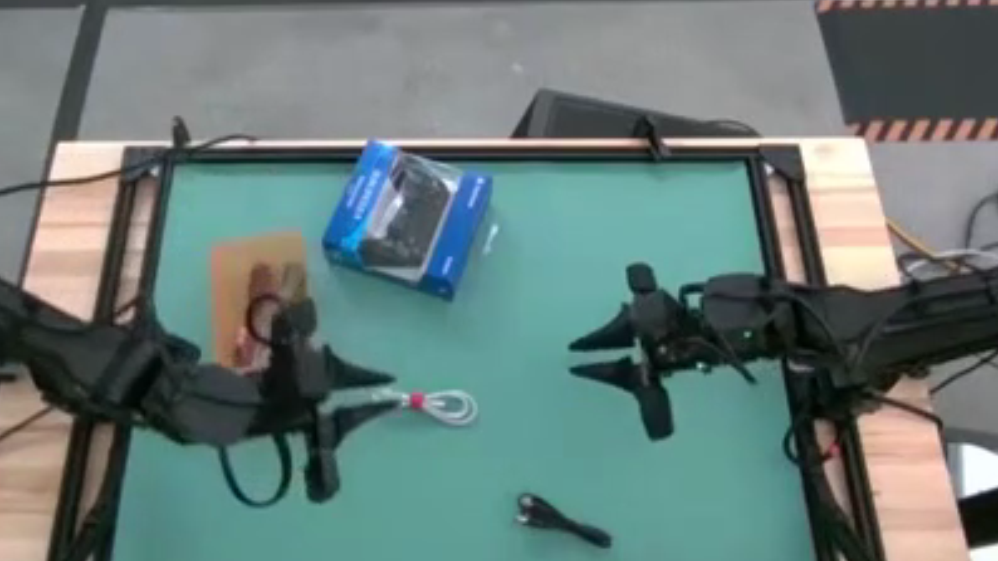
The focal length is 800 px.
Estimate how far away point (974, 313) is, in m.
0.734
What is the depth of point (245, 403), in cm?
62.5
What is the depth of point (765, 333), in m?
0.741
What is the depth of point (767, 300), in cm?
73.2
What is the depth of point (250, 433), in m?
0.705
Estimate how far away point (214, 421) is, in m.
0.613
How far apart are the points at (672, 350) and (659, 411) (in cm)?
6.2
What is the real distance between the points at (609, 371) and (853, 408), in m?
0.319
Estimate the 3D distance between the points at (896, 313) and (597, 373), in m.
0.290
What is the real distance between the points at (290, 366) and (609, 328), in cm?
35.3
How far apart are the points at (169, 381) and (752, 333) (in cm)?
51.1
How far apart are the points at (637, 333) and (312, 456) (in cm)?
37.1
